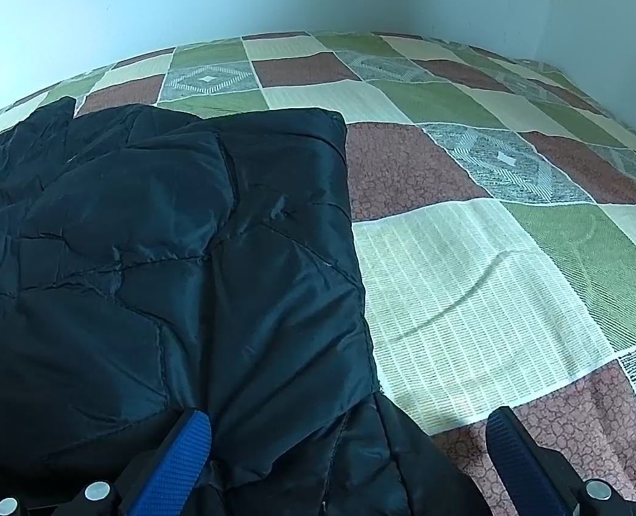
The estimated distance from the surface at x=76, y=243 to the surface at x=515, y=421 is 6.7 in.
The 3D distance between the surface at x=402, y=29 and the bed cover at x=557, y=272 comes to 22.6 in.
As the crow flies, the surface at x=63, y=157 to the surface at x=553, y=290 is 11.1 in.
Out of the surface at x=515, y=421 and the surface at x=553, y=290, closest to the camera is the surface at x=515, y=421.
